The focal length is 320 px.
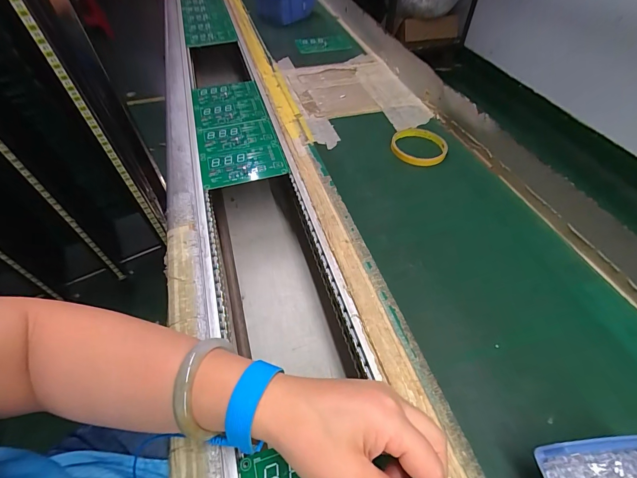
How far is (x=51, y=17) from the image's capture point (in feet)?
1.829

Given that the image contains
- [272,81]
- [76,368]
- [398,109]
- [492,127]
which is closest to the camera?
[76,368]

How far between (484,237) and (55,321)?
0.431 metres

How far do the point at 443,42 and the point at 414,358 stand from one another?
259.3 cm

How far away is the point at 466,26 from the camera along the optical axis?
84.83 inches

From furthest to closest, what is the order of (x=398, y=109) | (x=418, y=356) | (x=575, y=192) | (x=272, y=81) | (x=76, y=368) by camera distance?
(x=272, y=81) > (x=398, y=109) > (x=575, y=192) > (x=418, y=356) > (x=76, y=368)

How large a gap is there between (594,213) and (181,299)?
1.456ft

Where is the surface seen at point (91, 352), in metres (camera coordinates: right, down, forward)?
(-0.166, 0.084, 0.238)

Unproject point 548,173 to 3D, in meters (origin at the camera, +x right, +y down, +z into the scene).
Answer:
(0.277, -0.079, 0.391)

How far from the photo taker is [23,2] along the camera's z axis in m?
0.542

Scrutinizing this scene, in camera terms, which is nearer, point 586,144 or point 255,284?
point 255,284

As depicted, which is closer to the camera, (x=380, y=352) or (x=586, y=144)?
(x=380, y=352)

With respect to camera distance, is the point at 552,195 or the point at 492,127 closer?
the point at 552,195

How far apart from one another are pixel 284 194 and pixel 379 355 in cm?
36.4

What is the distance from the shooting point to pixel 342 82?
65.9 cm

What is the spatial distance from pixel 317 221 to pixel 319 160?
11.4 centimetres

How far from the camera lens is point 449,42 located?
7.466 feet

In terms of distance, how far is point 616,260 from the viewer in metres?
0.339

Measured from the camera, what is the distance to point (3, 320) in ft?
0.790

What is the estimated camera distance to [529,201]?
422 mm

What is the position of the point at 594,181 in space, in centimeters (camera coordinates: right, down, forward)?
(151.9, -31.8, 178.5)

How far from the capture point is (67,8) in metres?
0.539

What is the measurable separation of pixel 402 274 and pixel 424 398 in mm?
122
